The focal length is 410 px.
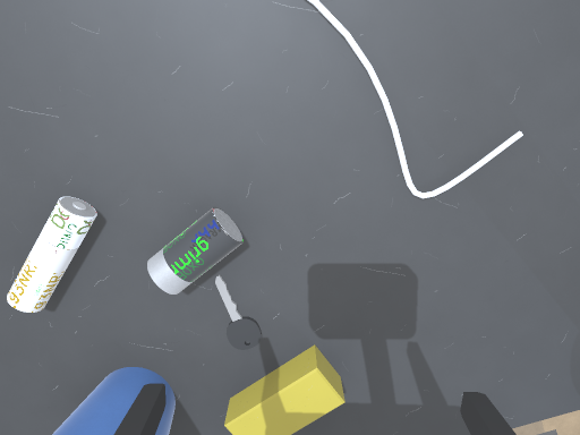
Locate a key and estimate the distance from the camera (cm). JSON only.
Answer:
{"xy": [238, 323], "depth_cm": 25.5}

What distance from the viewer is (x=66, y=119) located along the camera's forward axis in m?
0.227

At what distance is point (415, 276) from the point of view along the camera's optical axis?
0.821ft

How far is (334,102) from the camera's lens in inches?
8.83

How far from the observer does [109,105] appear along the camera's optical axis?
0.225 m

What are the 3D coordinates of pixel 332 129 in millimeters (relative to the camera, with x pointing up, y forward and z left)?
(49, 228, -24)

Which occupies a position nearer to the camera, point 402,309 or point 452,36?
point 452,36

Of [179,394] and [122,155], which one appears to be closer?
[122,155]

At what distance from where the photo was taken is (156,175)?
0.235 meters

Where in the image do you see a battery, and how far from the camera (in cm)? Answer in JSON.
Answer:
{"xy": [194, 252], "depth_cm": 21.9}

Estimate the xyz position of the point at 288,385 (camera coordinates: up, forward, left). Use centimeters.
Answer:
(-10.0, 24.1, 0.1)

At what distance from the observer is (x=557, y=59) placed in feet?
0.715

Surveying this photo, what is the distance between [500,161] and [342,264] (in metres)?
0.108

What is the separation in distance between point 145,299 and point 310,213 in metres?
0.117

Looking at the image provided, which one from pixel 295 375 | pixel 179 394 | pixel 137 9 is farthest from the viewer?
pixel 179 394

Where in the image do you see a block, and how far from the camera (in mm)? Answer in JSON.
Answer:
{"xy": [287, 398], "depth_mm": 242}

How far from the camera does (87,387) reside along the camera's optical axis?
272 millimetres

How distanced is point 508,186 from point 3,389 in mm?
346

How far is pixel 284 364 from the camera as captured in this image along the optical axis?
0.866ft
